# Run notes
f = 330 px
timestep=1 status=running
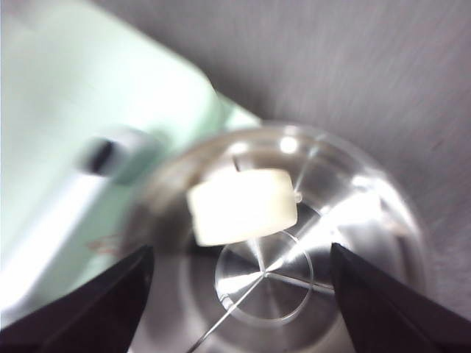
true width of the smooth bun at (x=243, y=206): 3.5cm
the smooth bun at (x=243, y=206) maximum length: 5.6cm
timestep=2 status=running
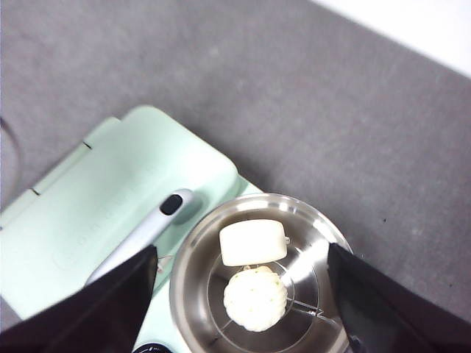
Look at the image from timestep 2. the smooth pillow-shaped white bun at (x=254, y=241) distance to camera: 29.8cm
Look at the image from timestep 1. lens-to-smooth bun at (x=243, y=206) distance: 16.8cm
